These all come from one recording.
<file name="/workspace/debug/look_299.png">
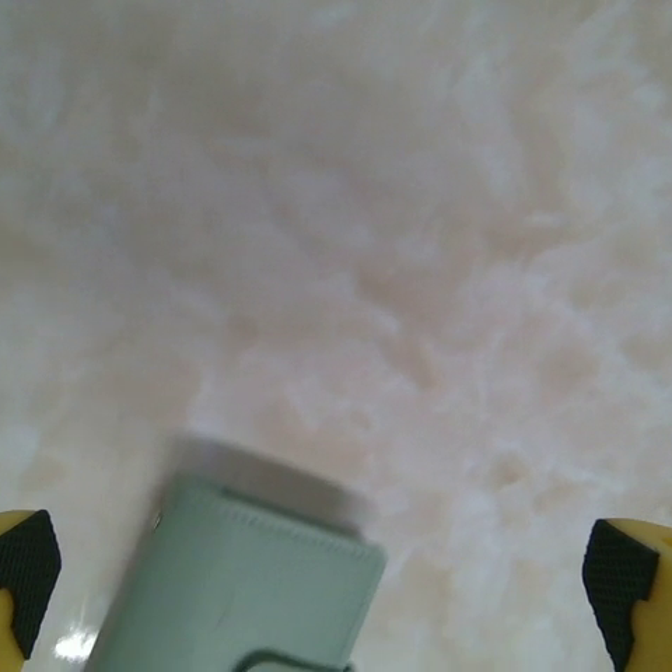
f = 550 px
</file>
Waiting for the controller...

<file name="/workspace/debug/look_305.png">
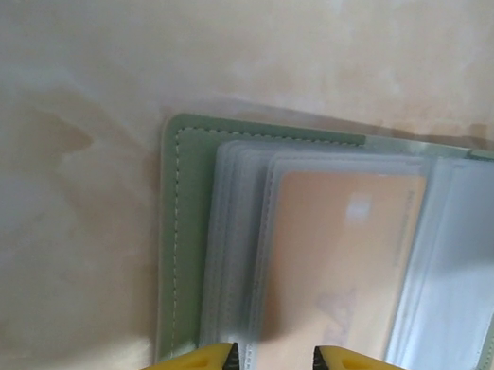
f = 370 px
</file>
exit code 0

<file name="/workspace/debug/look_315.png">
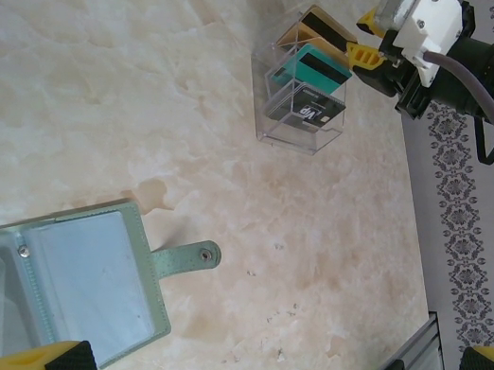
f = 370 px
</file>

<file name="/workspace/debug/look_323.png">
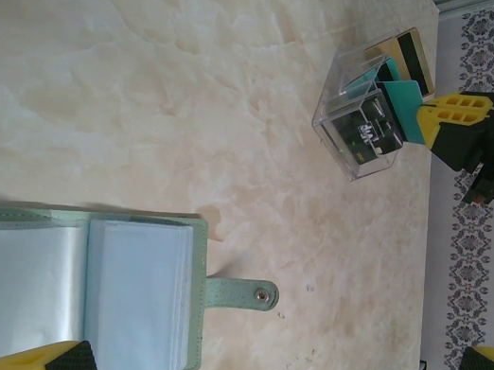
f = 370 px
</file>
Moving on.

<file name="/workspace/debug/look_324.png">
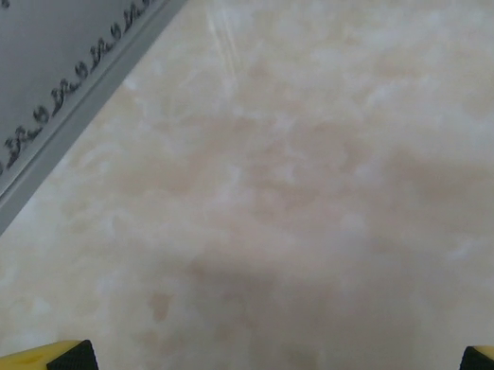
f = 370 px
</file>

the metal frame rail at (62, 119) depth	0.310 m.
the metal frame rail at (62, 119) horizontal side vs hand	Left.
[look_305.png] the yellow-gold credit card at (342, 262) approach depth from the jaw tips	0.025 m.
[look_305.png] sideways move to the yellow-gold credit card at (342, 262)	0.019 m to the right.
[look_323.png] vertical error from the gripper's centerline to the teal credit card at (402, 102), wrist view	0.021 m up.
